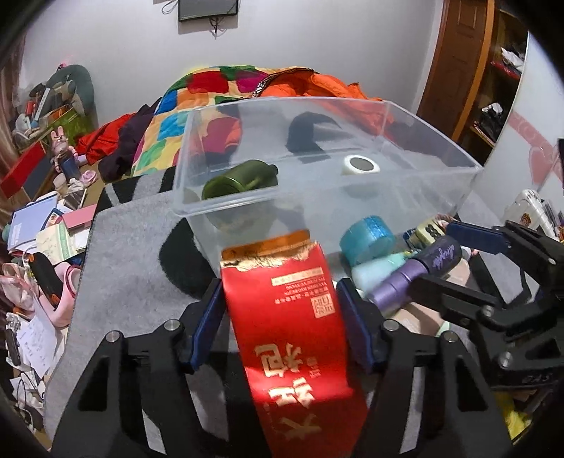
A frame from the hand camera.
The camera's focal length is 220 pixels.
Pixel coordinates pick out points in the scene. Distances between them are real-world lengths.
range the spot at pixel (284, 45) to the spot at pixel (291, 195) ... 175.6 centimeters
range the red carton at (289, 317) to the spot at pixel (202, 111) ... 20.4 centimeters
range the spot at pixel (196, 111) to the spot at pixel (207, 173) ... 6.9 centimeters
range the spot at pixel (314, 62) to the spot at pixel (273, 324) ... 190.2 centimeters
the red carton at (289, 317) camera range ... 9.6 centimeters
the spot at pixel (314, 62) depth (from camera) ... 136.9 centimeters
